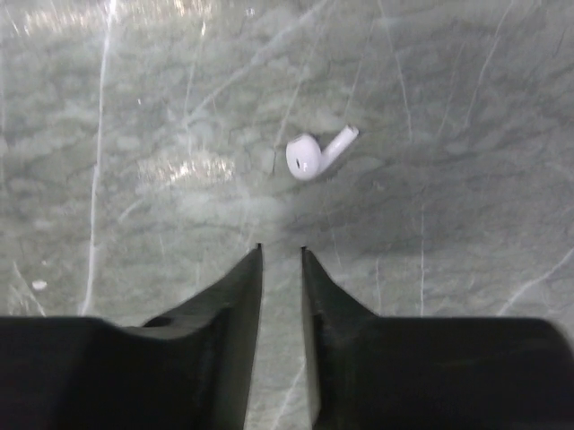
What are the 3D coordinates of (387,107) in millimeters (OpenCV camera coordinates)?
(39, -44, 146)

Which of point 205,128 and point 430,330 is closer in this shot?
point 430,330

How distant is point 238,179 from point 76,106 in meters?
0.073

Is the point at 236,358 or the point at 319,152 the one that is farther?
the point at 319,152

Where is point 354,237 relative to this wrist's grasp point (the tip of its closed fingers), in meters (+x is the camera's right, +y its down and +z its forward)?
(0.035, -0.006, 0.022)

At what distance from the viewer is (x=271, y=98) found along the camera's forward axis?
144mm

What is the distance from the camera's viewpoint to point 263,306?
0.190 m

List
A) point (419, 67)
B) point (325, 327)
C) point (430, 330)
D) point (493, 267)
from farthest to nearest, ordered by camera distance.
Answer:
1. point (493, 267)
2. point (419, 67)
3. point (325, 327)
4. point (430, 330)

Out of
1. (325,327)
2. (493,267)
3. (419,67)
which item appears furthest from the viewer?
(493,267)

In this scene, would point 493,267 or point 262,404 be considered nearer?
point 493,267

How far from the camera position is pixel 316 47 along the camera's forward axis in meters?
0.136

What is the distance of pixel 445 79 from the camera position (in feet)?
0.461

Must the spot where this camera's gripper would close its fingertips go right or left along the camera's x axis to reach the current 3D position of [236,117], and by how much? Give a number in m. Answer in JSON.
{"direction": "left", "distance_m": 0.019}

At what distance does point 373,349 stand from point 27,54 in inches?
6.74

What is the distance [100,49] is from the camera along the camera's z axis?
137 millimetres

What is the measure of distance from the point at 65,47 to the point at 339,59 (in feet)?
0.353

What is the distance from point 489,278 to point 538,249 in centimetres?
2.7

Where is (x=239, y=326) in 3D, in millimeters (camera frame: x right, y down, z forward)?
(-14, 30, 93)

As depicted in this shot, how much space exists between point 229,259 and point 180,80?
8.6 centimetres

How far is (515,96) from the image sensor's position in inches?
5.64

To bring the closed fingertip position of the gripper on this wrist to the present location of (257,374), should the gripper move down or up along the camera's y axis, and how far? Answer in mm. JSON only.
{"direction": "down", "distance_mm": 79}

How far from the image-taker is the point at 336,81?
142 mm

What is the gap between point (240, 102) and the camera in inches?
5.71

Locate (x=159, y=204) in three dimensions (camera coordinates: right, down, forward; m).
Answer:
(-0.063, -0.004, 0.165)

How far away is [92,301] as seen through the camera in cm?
18.9

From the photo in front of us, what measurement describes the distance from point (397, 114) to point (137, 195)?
121 mm

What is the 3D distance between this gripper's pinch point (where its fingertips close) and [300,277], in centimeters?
3.7
